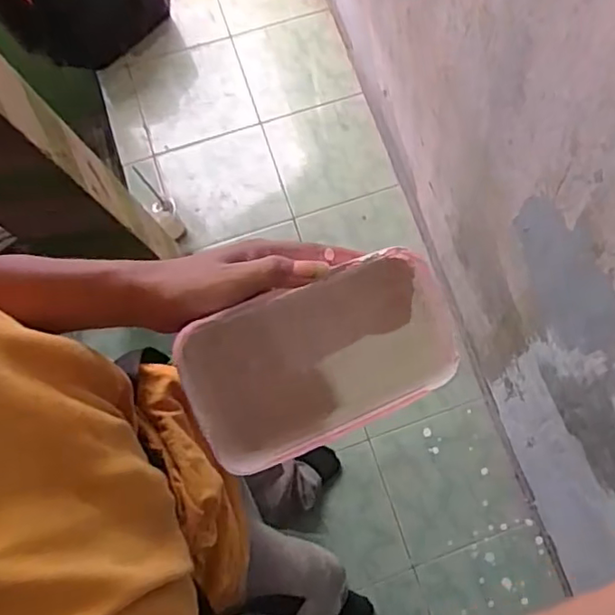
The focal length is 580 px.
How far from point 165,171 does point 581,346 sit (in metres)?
1.181

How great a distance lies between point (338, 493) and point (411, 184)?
808 millimetres

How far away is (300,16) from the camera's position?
1658mm

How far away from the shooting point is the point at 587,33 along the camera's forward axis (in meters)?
0.514

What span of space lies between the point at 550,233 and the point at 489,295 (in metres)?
0.363

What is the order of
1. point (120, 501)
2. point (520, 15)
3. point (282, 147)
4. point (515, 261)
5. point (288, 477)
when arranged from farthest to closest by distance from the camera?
point (282, 147)
point (288, 477)
point (515, 261)
point (520, 15)
point (120, 501)

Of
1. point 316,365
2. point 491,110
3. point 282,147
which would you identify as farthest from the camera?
point 282,147

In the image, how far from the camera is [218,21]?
173.7 centimetres

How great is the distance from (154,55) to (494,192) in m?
1.202

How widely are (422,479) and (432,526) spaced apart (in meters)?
0.105

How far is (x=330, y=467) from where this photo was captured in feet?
4.338

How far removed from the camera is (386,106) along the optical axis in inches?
58.49

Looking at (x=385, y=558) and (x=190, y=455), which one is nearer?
(x=190, y=455)

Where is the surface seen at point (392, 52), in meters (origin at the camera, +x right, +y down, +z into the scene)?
(0.191, -0.561, 1.263)

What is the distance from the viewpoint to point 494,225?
95.3 centimetres

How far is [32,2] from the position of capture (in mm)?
1488

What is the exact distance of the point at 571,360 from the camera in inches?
32.13

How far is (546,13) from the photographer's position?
0.571m

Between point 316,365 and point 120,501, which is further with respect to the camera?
point 316,365

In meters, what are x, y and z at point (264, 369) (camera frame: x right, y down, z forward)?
(-0.032, 0.051, 0.482)

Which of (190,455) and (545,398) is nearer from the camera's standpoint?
(190,455)

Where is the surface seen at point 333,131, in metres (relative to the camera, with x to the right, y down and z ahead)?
(0.078, -0.476, 1.580)

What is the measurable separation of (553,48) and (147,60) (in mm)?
1393
